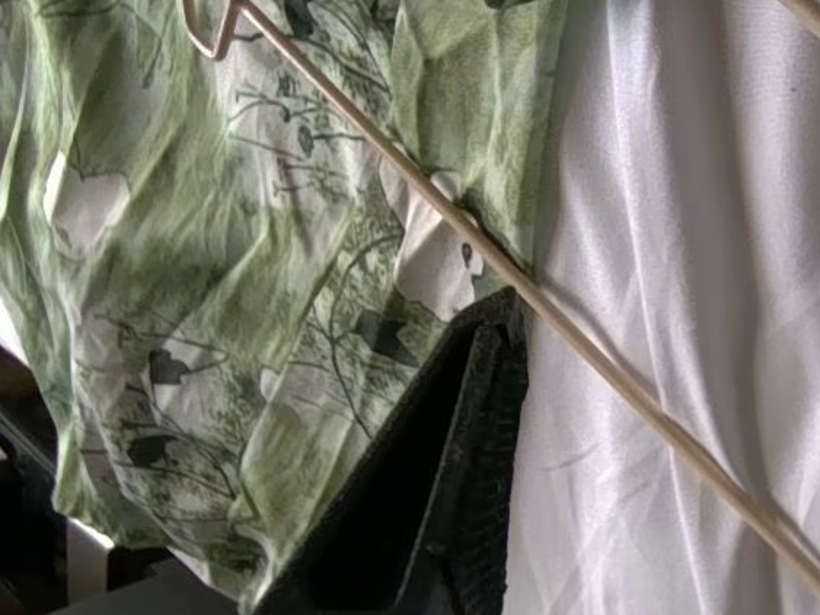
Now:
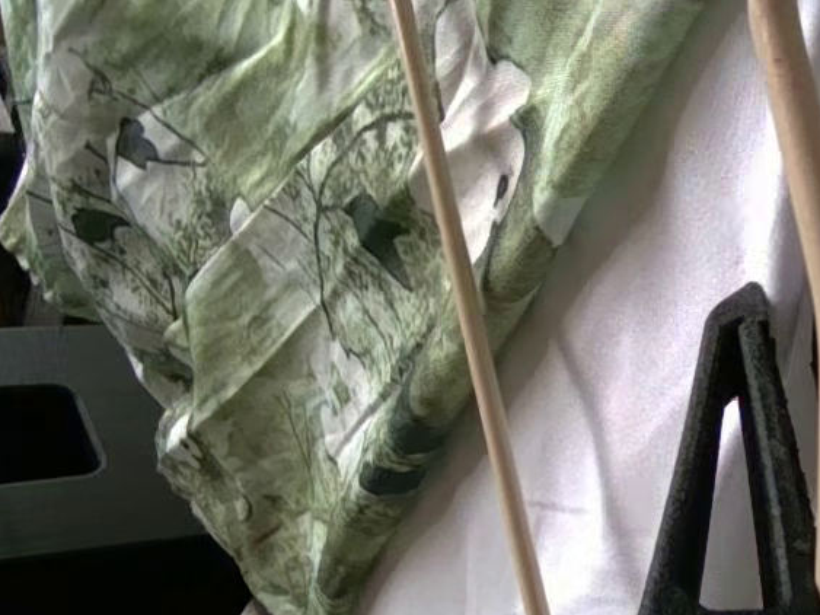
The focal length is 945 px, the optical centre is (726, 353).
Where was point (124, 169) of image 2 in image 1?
[162, 392]
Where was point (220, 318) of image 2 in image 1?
[277, 470]
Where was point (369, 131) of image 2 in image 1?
[353, 267]
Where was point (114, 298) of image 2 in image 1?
[178, 505]
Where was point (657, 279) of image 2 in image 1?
[581, 254]
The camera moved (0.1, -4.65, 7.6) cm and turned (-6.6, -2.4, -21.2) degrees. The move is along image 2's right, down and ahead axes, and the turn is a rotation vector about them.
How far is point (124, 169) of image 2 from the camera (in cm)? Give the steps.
In image 1: (162, 392)
Lens distortion: small
Without the rotation = (162, 392) rotated by (6.6, 2.4, 21.2) degrees = (250, 88)
Parallax in x = 250 - 124 = 126 px
Pixels from centre = 250 - 726 = -476 px
Depth = (focal length · move right - pixels from centre · move ahead) / parallax = (945 · 0.1 - (-476) · 7.6) / 126 = (94.5 - (-3617.6)) / 126 = 3712.1 / 126 = 29.5 cm
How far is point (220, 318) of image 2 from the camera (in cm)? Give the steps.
In image 1: (277, 470)
Lens distortion: small
Without the rotation = (277, 470) rotated by (6.6, 2.4, 21.2) degrees = (331, 202)
Parallax in y = 202 - 318 = -116 px
Pixels from centre = 202 - 353 = -151 px
Depth = (focal length · move down - pixels from centre · move ahead) / parallax = (945 · (-4.65) - (-151) · 7.6) / (-116) = (-4394.25 - (-1147.6)) / (-116) = -3246.65 / (-116) = 28.0 cm
